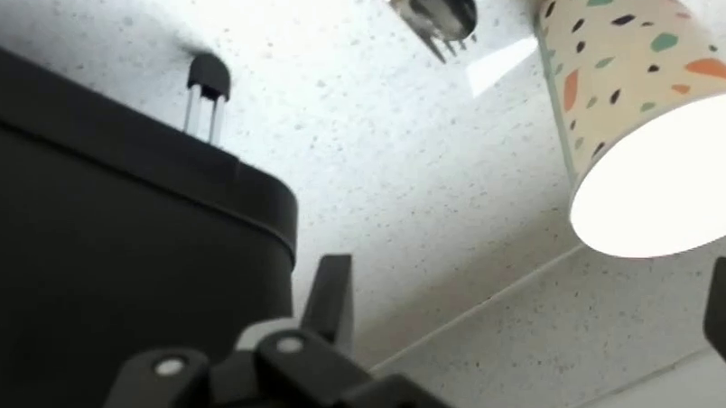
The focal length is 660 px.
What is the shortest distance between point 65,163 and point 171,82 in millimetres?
109

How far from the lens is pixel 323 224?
409 mm

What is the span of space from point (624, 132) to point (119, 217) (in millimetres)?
172

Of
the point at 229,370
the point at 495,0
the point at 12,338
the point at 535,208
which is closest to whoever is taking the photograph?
the point at 229,370

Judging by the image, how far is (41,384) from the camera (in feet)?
0.573

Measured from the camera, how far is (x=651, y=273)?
40.7 centimetres

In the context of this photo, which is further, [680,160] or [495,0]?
[495,0]

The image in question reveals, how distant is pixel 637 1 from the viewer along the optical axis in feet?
0.844

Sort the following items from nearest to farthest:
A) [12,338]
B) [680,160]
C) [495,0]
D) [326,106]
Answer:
[12,338], [680,160], [495,0], [326,106]

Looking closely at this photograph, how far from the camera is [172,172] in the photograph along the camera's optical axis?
0.803 feet

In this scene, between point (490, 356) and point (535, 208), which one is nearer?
point (535, 208)

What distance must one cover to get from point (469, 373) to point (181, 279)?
0.313 m

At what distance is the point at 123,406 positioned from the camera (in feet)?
0.327

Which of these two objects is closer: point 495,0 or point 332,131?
point 495,0

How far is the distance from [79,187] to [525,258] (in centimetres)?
32.1

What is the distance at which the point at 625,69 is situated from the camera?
0.236m

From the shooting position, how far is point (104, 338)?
0.193m

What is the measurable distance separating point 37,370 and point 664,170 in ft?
0.693

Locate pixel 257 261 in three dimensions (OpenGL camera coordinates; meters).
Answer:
(-0.039, -0.022, -0.253)

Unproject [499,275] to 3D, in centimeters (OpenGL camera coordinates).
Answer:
(9.9, -5.2, -47.4)

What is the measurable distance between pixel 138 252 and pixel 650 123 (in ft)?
0.572

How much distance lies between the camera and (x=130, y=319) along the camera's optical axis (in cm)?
20.2

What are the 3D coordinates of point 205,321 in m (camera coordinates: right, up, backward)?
(-0.051, -0.038, -0.219)
